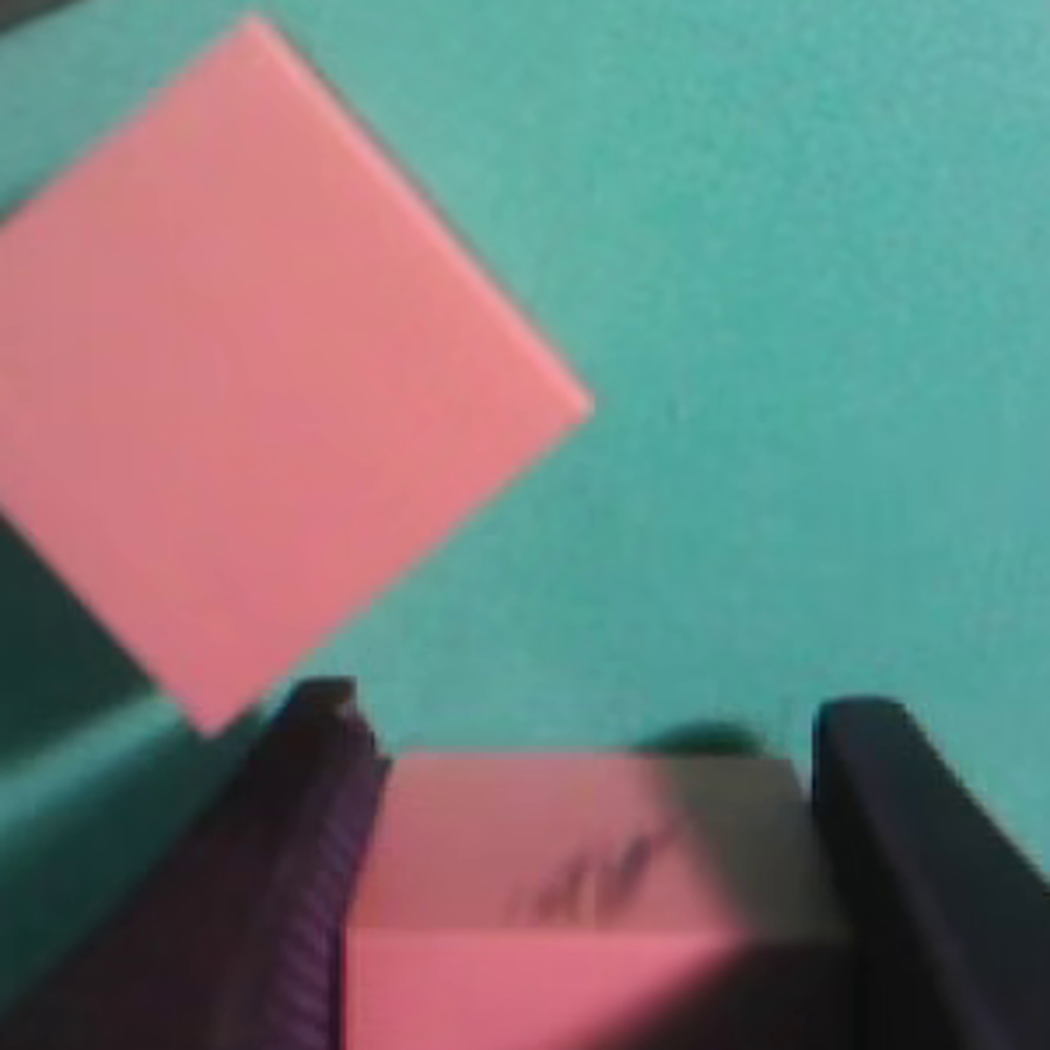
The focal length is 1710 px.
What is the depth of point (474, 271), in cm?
10.1
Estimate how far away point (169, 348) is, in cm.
9.9
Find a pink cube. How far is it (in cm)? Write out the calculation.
Position in the image: (600, 946)
Opposite edges: (344, 980), (852, 980)
Span in the image = 852 - 344 = 508 px
Actual span ≈ 2.8 cm
Depth = focal length · actual span / span in the image = 1710 · 2.8 / 508 = 9.4 cm
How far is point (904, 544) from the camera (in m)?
0.13
